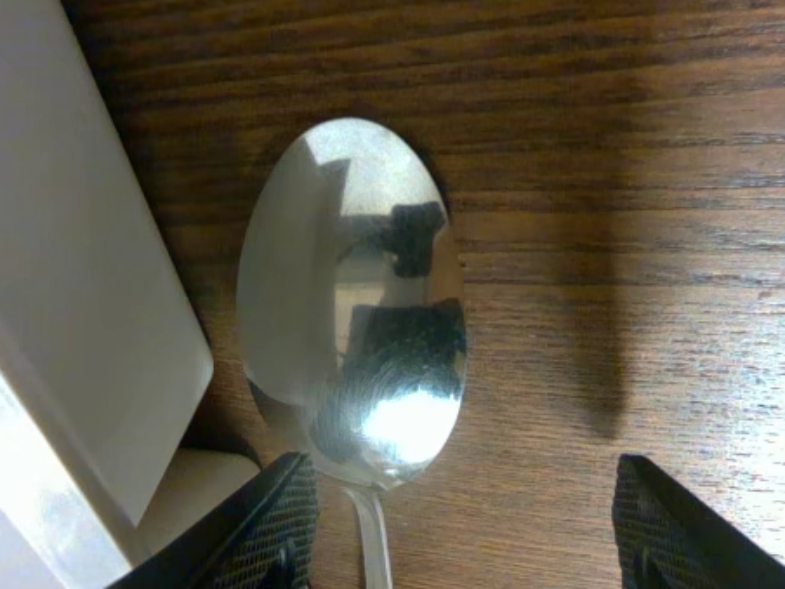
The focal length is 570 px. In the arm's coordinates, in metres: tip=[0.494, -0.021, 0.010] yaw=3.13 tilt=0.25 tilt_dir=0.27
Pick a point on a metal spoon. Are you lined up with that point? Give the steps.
Metal spoon: pixel (353, 337)
Spot straight below the gripper: (478, 416)
Offset right in the picture ≈ -0.022 m
Offset up in the picture ≈ 0.019 m
Picture right, in the arm's axes = (cos(yaw), sin(yaw)) = (cos(3.13), sin(3.13)) = (-1.000, 0.012)
Picture up, in the arm's axes = (-sin(yaw), cos(yaw)) = (-0.012, -1.000)
Move = offset right × picture right + offset up × picture up = -0.022 × (-1.000, 0.012) + 0.019 × (-0.012, -1.000) = (0.022, -0.019) m
Target = tip + move = (0.494, -0.021) + (0.022, -0.019) = (0.516, -0.040) m
Length of the move = √(0.022² + (-0.019)²) = 0.029 m
Lined up (within 0.02 m)? 0.029 ≥ 0.02, so no
